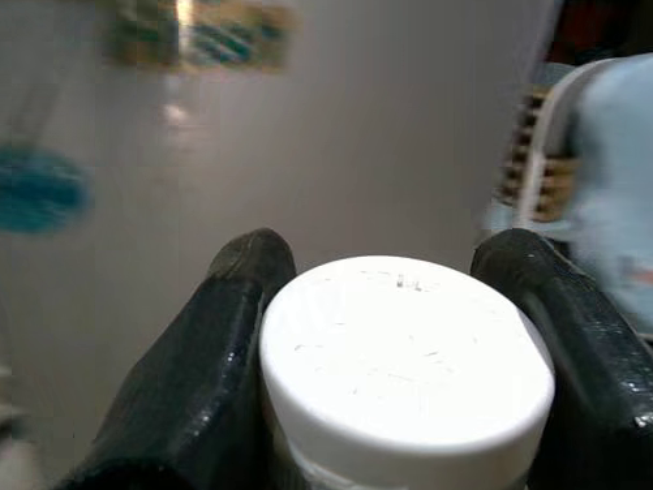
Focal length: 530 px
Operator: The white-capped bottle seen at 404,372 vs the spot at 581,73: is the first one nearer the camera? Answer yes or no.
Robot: Yes
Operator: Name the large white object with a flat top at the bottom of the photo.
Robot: It looks like a bottle or jar with a white cap.
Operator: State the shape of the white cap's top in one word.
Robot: Round
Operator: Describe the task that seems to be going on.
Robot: A gripper seems to be grasping a white-capped container.
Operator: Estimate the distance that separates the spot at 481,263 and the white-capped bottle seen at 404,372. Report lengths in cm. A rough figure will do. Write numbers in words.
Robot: Four centimetres
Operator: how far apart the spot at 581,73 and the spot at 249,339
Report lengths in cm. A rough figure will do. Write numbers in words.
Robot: Ninety-two centimetres
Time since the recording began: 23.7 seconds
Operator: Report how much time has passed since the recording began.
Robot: 23.7 seconds have passed since the recording began.
